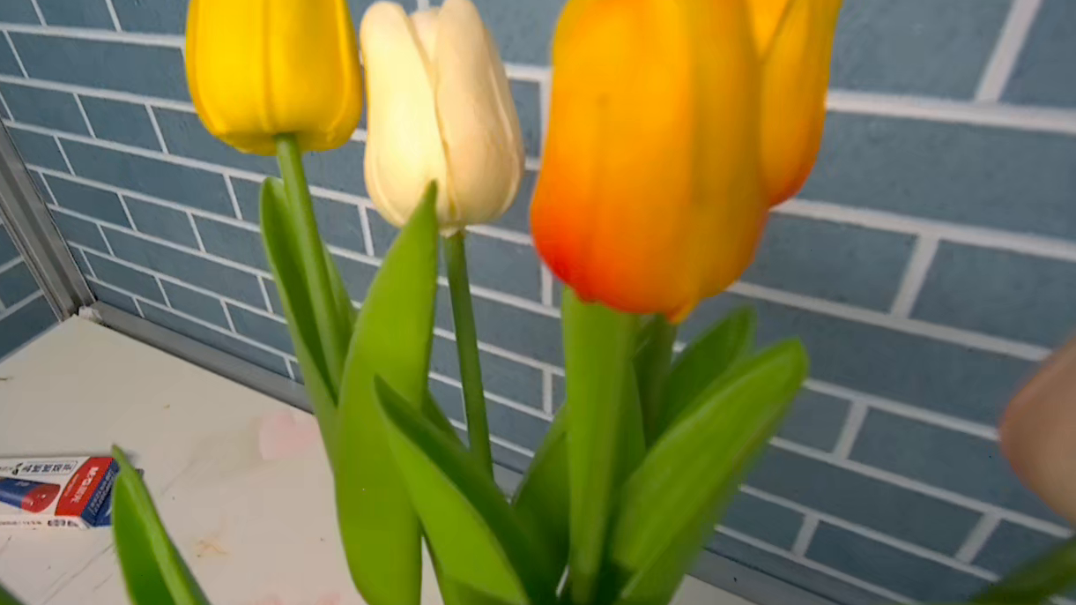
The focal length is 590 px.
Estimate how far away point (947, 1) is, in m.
0.187
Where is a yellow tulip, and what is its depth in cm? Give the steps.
Position in the image: (271, 42)
Opposite edges: (185, 47), (350, 19)
Span in the image = sqrt((350 - 185)**2 + (47 - 19)**2) = 167 px
Real span ~ 3.1 cm
Distance = focal length * real span / span in the image = 590 * 3.1 / 167 = 11.0 cm
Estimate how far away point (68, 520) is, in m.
0.419
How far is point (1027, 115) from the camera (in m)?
0.192
